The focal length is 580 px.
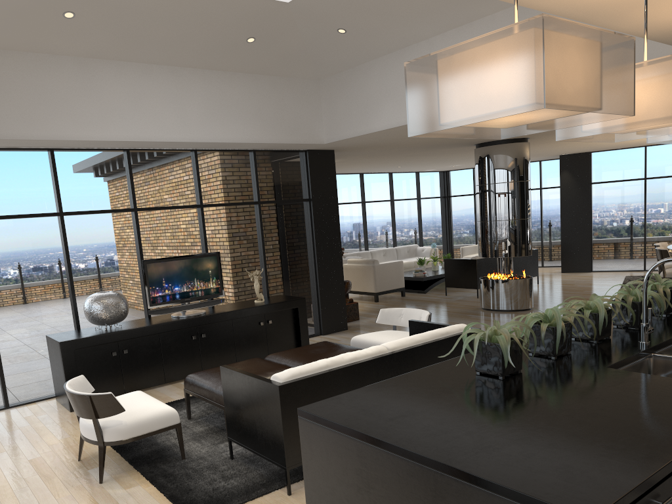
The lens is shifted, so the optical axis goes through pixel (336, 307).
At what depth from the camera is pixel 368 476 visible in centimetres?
194

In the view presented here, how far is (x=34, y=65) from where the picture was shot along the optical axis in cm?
561

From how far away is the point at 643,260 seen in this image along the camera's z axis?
13.0 metres

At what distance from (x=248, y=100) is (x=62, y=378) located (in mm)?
3857

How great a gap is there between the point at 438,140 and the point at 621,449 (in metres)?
7.37

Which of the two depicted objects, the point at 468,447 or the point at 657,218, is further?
the point at 657,218

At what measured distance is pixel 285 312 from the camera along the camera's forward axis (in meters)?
7.58

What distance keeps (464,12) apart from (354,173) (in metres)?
8.52

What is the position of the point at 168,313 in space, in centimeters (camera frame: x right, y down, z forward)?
(-197, 7, 681)

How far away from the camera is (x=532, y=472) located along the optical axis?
1.55 meters

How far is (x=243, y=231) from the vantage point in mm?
7897

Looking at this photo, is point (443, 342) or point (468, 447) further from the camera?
point (443, 342)

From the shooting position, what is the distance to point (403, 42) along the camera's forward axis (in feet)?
20.8

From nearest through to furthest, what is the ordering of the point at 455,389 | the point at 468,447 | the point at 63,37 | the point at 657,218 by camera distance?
the point at 468,447
the point at 455,389
the point at 63,37
the point at 657,218

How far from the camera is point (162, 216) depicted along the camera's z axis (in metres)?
7.18

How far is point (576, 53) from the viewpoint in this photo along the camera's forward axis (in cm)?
172

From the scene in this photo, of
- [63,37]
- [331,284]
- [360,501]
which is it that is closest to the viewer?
[360,501]

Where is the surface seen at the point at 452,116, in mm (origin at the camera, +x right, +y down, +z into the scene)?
(383, -628, 1904)

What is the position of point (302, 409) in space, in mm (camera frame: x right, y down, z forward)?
(-129, 390, 2206)

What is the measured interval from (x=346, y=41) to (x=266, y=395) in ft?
14.7

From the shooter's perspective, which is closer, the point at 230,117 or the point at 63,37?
the point at 63,37

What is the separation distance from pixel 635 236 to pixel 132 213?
36.0ft

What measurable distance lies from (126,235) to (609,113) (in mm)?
6092
